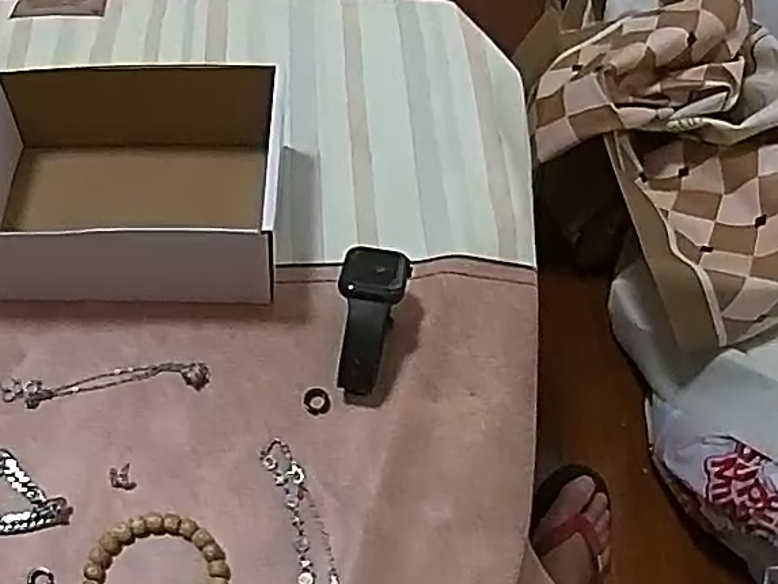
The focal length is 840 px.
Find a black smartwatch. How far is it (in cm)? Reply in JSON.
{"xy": [374, 280], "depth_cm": 42.5}
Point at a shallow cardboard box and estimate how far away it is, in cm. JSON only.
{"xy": [124, 182], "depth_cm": 49.0}
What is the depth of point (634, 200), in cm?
78.7
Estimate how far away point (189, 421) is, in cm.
43.2
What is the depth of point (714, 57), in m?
0.828
